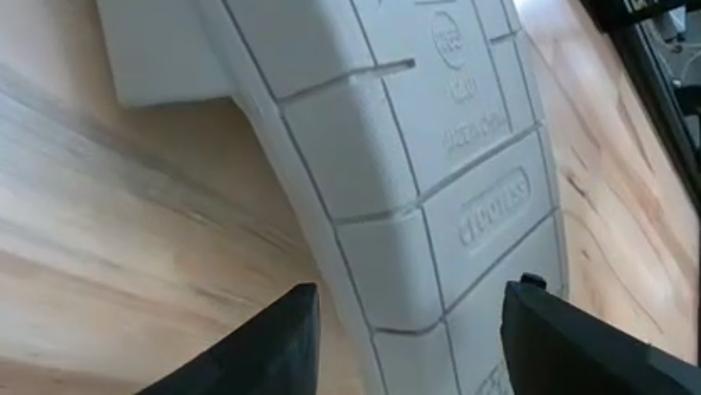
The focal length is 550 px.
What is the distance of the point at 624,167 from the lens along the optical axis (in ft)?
1.43

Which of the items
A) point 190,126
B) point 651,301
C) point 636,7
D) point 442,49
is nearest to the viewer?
point 442,49

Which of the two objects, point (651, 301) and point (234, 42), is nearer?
point (234, 42)

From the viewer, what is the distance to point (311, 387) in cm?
9.3

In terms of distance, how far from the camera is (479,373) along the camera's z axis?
0.13 metres

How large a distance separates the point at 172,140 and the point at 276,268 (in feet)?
0.16

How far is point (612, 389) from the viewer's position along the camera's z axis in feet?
0.22

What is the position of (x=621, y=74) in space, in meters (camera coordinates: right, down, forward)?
(0.221, -0.100, 0.439)

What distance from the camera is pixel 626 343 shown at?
74mm

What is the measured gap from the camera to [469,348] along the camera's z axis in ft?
0.41

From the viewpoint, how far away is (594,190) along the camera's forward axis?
37.8 centimetres

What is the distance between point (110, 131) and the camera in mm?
130

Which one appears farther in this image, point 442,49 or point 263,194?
point 263,194

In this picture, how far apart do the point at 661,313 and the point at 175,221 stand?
495 millimetres

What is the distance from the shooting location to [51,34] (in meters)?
0.12

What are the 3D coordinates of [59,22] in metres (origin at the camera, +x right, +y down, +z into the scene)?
(-0.065, -0.039, 0.124)

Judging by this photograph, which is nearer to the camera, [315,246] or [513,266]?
[315,246]

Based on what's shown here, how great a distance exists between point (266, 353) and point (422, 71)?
0.228 feet

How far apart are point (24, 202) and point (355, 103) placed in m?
0.07

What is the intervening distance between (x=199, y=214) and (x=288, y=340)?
0.254ft

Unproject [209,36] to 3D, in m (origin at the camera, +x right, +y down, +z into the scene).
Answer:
(-0.026, -0.030, 0.103)

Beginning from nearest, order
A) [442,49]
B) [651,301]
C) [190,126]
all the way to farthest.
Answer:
[442,49], [190,126], [651,301]

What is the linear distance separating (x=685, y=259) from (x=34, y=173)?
63.9 cm
